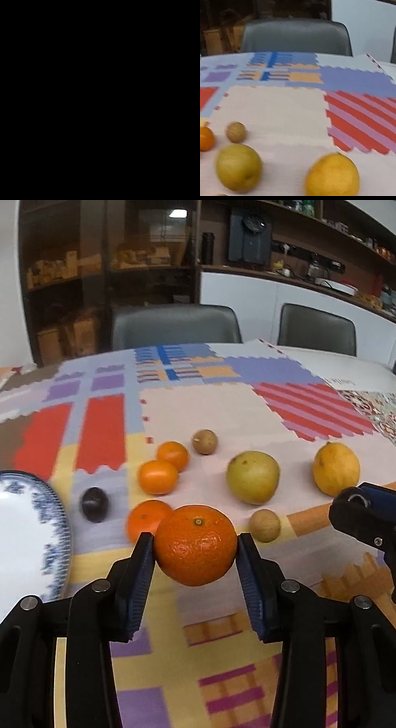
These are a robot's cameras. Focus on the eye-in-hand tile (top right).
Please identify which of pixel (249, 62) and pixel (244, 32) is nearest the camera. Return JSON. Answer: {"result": "pixel (249, 62)"}
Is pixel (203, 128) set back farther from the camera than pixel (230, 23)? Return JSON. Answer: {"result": false}
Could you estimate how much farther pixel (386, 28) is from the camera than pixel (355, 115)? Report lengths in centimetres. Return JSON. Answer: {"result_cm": 73.8}
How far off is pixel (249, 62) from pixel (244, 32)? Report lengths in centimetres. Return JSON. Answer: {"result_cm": 18.4}
